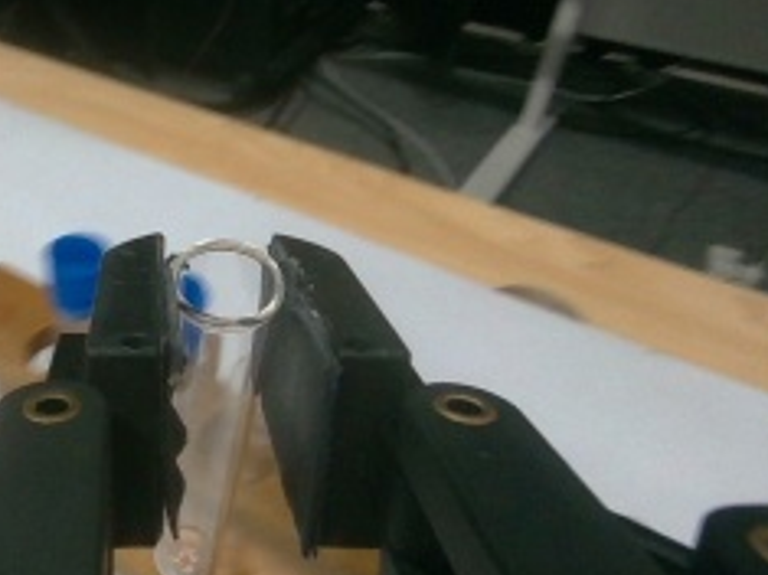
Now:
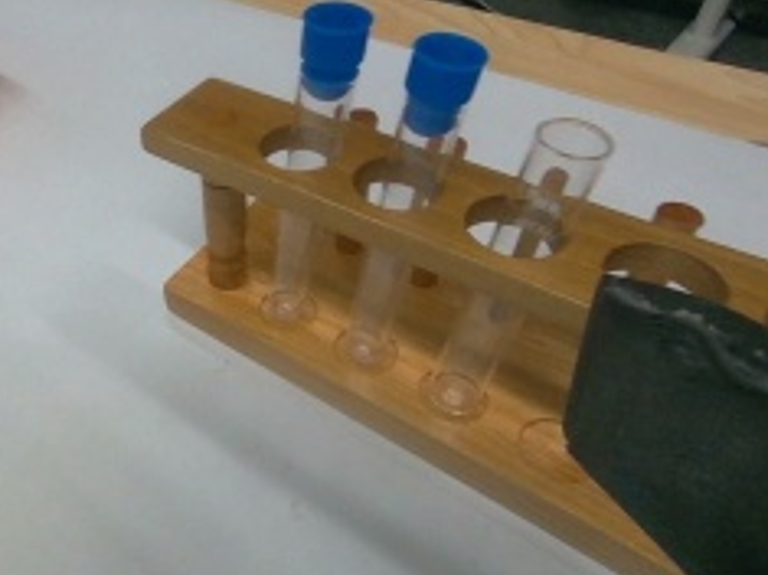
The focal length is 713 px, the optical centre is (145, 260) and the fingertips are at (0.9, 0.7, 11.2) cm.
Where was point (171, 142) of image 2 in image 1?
out of view
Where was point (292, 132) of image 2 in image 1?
[54, 335]
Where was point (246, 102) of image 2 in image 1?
[22, 299]
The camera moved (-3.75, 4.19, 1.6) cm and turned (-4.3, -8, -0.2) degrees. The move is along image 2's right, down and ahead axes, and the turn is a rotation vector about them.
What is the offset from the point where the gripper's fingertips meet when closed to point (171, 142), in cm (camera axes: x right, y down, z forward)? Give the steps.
Match in image 1: out of view, so can't triangulate
Estimated depth ≈ 20.9 cm
Right of the camera = (x - centre x) × depth / focal length = (171 - 145) × 20.9 / 713 = 0.8 cm
Down from the camera = (y - centre y) × depth / focal length = (142 - 260) × 20.9 / 713 = -3.5 cm
Offset = (right, down, depth) - fingertips = (0.8, -3.5, 20.9) - (0.9, 0.7, 11.2) = (-0.1, -4.2, 9.7) cm
If I closed now, would that point be between the fingertips? no
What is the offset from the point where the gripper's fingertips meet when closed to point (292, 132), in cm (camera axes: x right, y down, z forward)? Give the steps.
Match in image 1: (54, 335)
Lens distortion: small
Corrected for the turn = (54, 335) rotated by (4.3, 8, 0.2) degrees = (154, 281)
Disparity in y = 281 - 132 = 149 px
Pixels from centre = 281 - 260 = 21 px
Depth = (focal length × move down - pixels from centre × move ahead) / disparity = (713 × 4.19 - 21 × 1.6) / 149 = (2987.47 - 33.6) / 149 = 2953.87 / 149 = 19.8 cm
Right of the camera = (x - centre x) × depth / focal length = (292 - 145) × 19.8 / 713 = 4.1 cm
Down from the camera = (y - centre y) × depth / focal length = (132 - 260) × 19.8 / 713 = -3.6 cm
Offset = (right, down, depth) - fingertips = (4.1, -3.6, 19.8) - (0.9, 0.7, 11.2) = (3.2, -4.3, 8.6) cm
If I closed now, would that point be between the fingertips? no
